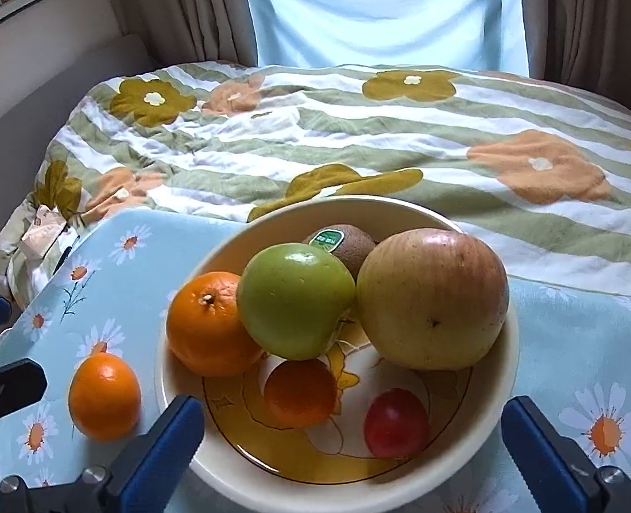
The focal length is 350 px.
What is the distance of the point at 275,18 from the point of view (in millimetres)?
1264

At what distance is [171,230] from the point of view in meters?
0.33

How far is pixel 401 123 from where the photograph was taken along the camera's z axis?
2.411 feet

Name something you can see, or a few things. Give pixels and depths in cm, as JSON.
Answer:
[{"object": "red tomato", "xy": [396, 422], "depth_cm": 13.6}, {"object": "cream bowl", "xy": [514, 362], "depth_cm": 13.6}]

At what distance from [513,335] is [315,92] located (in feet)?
3.04

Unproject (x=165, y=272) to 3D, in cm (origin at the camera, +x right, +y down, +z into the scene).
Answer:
(-13.2, 1.1, 28.9)

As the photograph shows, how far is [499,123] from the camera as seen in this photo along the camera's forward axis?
0.68 metres

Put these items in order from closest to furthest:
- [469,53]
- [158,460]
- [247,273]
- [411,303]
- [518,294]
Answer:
1. [158,460]
2. [411,303]
3. [247,273]
4. [518,294]
5. [469,53]

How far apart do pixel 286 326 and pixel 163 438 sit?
2.97 inches

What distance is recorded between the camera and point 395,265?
0.465ft

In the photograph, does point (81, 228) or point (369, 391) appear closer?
point (369, 391)

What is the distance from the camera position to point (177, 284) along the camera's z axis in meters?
0.28

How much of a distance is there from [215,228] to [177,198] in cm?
51.3

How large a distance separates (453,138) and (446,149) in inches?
1.87

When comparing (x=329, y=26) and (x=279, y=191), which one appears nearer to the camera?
(x=279, y=191)

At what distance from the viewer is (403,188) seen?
540 mm

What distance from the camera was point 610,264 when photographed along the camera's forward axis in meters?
0.38

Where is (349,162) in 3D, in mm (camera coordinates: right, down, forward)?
(64, -184, 674)
